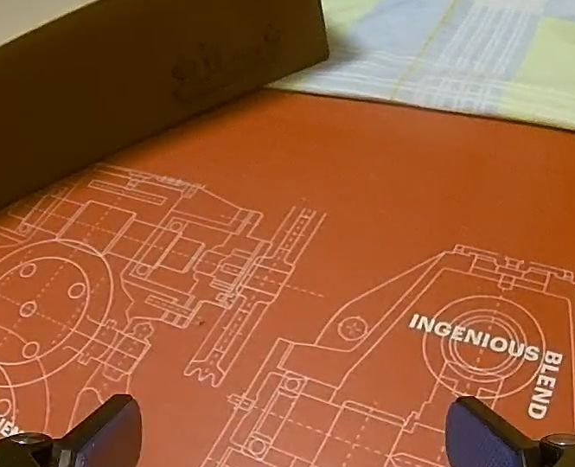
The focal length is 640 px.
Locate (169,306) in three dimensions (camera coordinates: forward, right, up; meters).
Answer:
(0.358, -0.066, -0.041)

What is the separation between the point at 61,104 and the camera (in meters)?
0.421

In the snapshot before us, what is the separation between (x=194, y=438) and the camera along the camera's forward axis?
0.977ft

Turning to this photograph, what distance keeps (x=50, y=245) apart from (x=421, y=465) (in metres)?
0.278

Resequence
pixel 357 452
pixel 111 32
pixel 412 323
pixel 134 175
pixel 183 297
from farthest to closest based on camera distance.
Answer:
pixel 134 175 → pixel 111 32 → pixel 183 297 → pixel 412 323 → pixel 357 452

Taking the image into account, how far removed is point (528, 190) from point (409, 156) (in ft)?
0.263

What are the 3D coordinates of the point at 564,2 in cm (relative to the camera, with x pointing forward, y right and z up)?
(49.7, 23.7, 20.1)

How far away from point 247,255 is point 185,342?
0.214ft

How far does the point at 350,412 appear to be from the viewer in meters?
0.293

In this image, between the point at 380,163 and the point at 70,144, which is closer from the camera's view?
the point at 380,163

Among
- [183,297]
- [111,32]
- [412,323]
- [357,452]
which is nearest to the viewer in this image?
[357,452]

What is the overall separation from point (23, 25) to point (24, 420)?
0.434 m

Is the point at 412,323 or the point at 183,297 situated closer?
the point at 412,323

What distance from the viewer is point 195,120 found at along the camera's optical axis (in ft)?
1.563

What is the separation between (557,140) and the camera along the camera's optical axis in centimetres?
39.1

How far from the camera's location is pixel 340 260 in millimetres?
358

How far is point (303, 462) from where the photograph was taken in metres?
0.280

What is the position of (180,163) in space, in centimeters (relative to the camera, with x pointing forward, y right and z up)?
(44.5, -7.4, 4.8)

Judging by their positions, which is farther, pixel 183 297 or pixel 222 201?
pixel 222 201

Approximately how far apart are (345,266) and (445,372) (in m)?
0.086

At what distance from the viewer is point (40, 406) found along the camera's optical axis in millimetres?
325

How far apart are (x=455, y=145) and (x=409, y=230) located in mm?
79

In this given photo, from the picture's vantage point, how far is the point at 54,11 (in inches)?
23.70
